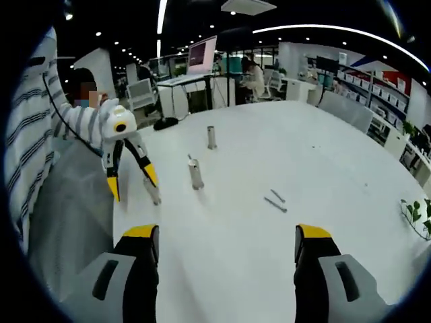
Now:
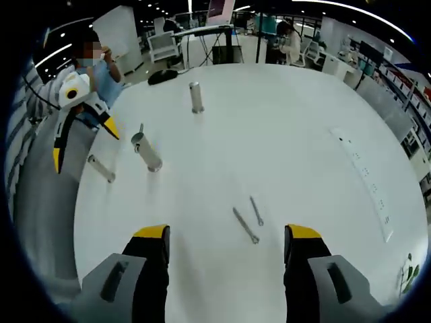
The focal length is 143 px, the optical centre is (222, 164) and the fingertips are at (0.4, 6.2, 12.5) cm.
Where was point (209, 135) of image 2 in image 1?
[228, 162]
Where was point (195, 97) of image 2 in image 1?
[211, 137]
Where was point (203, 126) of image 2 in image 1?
[221, 158]
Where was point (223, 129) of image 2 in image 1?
[236, 157]
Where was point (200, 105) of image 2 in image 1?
[214, 143]
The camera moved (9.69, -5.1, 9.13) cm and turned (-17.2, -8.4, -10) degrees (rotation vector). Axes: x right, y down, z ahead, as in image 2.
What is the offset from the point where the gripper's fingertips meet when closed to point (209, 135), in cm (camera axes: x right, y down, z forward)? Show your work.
In image 1: (228, 162)
Lens distortion: small
With the camera's turn undone = (228, 162) rotated by (17.2, 8.4, 10) degrees = (254, 120)
Parallax in x = 254 - 209 = 45 px
Pixels from centre = 254 - 222 = 32 px
Depth = (focal length * move right - pixels from centre * move ahead) / parallax = (143 * 9.69 - 32 * 9.13) / 45 = (1385.67 - 292.16) / 45 = 1093.51 / 45 = 24.3 cm
Right of the camera = (x - centre x) * depth / focal length = (209 - 222) * 24.3 / 143 = -2.2 cm
Down from the camera = (y - centre y) * depth / focal length = (135 - 164) * 24.3 / 143 = -4.9 cm
From the fingertips = (right, down, depth) - fingertips = (-2.2, -4.9, 24.3) - (0.4, 6.2, 12.5) = (-2.6, -11.1, 11.8) cm
Is that point where the fingertips would close? no
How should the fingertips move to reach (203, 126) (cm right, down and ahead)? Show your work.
In image 1: (221, 158)
Lens distortion: small
With the camera's turn undone = (221, 158) rotated by (17.2, 8.4, 10) degrees = (248, 115)
Parallax in x = 248 - 203 = 45 px
Pixels from centre = 248 - 222 = 26 px
Depth = (focal length * move right - pixels from centre * move ahead) / parallax = (143 * 9.69 - 26 * 9.13) / 45 = (1385.67 - 237.38) / 45 = 1148.29 / 45 = 25.5 cm
Right of the camera = (x - centre x) * depth / focal length = (203 - 222) * 25.5 / 143 = -3.4 cm
Down from the camera = (y - centre y) * depth / focal length = (126 - 164) * 25.5 / 143 = -6.8 cm
From the fingertips = (right, down, depth) - fingertips = (-3.4, -6.8, 25.5) - (0.4, 6.2, 12.5) = (-3.8, -13.0, 13.0) cm
Is that point where the fingertips would close? no
